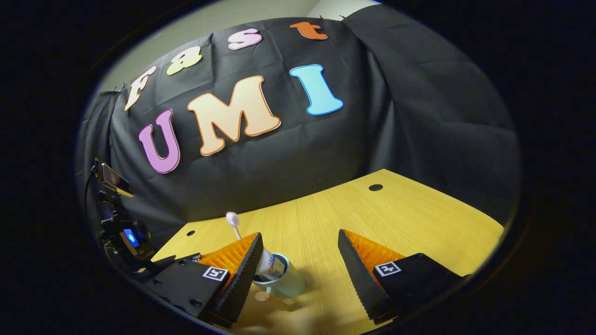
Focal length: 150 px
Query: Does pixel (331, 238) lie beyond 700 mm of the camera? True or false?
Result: false
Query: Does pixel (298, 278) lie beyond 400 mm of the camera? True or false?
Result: false
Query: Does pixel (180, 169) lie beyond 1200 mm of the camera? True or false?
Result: false
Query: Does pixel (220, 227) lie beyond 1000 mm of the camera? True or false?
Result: false
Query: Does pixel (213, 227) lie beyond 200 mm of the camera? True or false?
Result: true
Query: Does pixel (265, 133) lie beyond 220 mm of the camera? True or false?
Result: true
